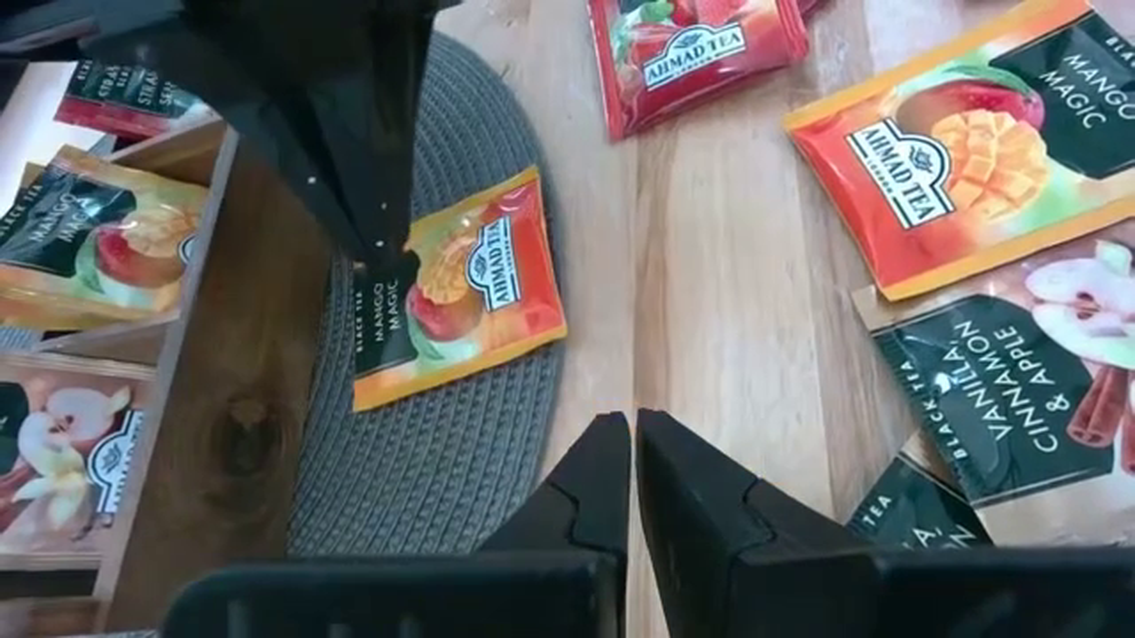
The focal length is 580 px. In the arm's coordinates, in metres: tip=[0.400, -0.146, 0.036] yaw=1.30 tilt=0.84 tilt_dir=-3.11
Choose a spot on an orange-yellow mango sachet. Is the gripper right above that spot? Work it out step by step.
Orange-yellow mango sachet: at (458, 286)
Spot straight below the gripper: (664, 466)
Gap right in the picture ~ -0.063 m
Gap up in the picture ~ 0.061 m
Picture right, in the arm's axes = (cos(yaw), sin(yaw)) = (cos(1.30), sin(1.30)) = (0.267, 0.964)
Picture up, in the arm's axes = (-sin(yaw), cos(yaw)) = (-0.964, 0.267)
Move = gap right * picture right + gap up * picture up = -0.063 * (0.267, 0.964) + 0.061 * (-0.964, 0.267) = (-0.076, -0.044) m
New position = tip + move = (0.400, -0.146) + (-0.076, -0.044) = (0.324, -0.190) m
Length of the move = sqrt((-0.076)**2 + (-0.044)**2) = 0.088 m
Lined up (within 0.02 m)? 0.088 >= 0.02, so no
